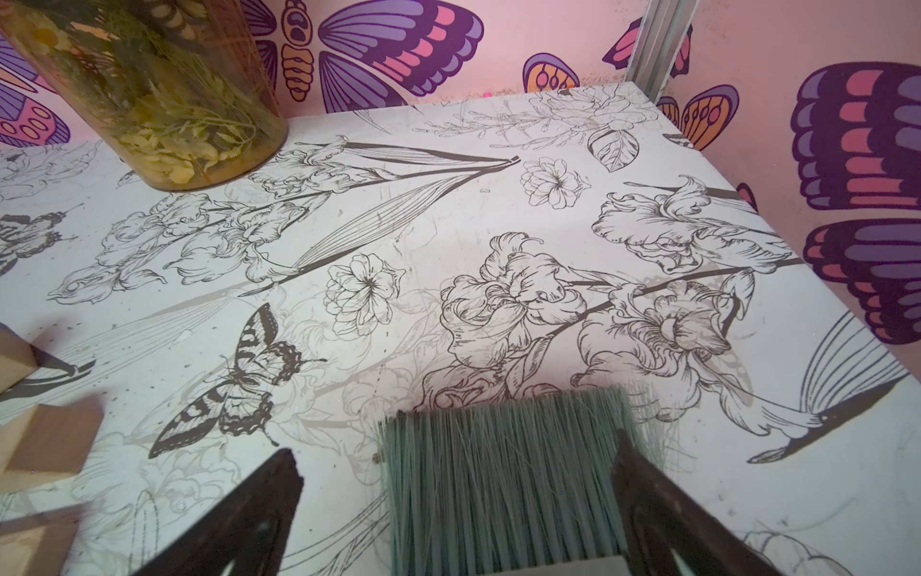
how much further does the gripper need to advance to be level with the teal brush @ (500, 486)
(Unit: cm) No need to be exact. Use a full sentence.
The gripper's remaining advance to be level with the teal brush @ (500, 486) is 3 cm.

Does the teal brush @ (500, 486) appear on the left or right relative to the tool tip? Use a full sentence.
With the gripper as reference, the teal brush @ (500, 486) sits to the right.

